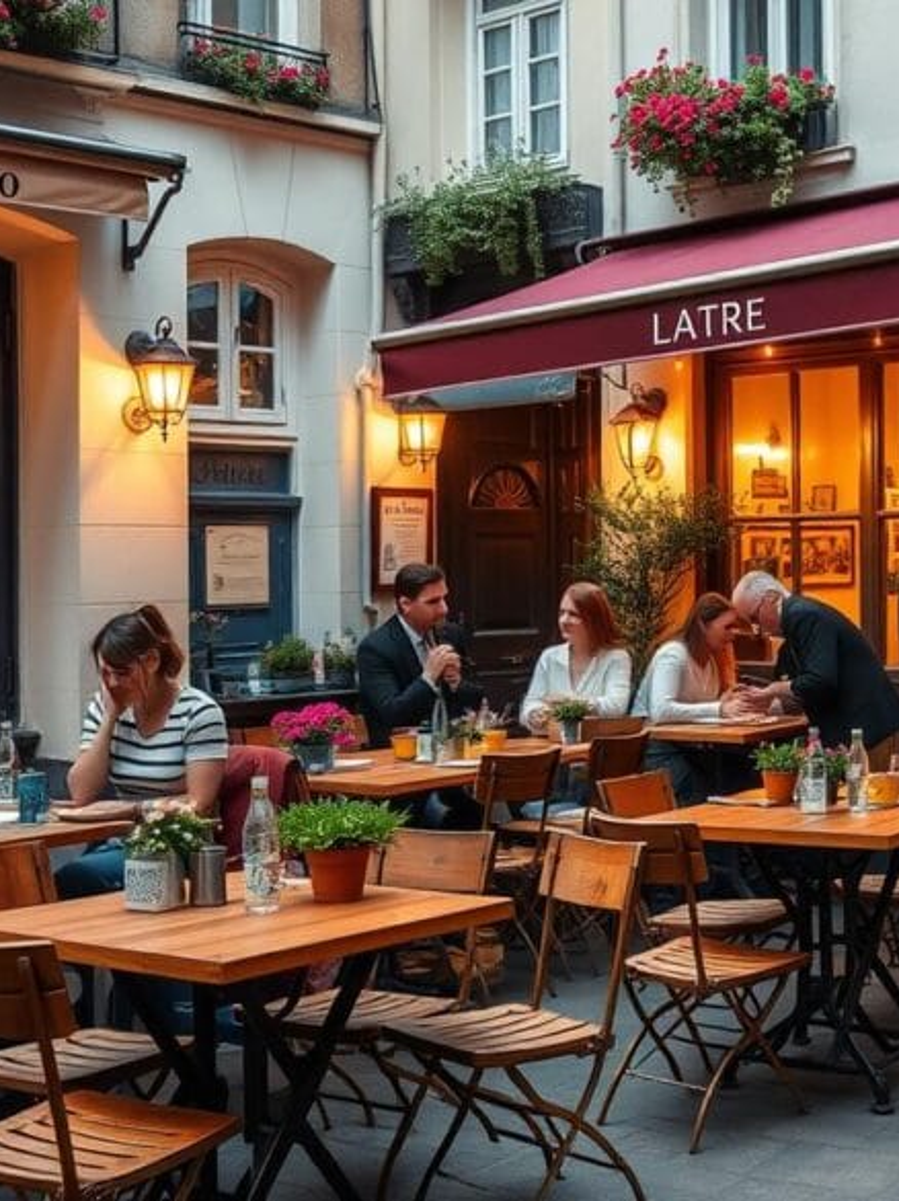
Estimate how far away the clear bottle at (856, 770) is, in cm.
648.0
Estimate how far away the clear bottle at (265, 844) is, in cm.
488.7
